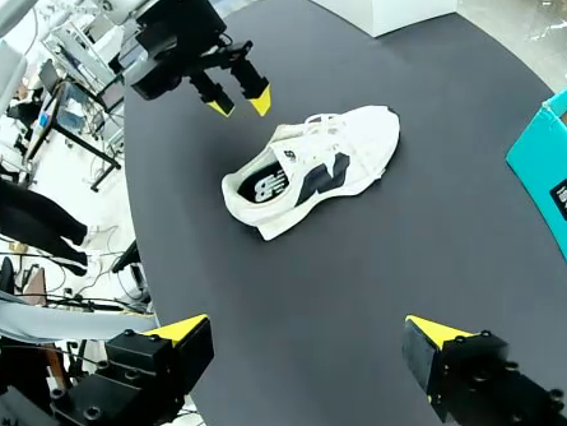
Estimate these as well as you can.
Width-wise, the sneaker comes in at one hundred eighteen millimetres.
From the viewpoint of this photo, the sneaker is three hundred thirty-nine millimetres away.
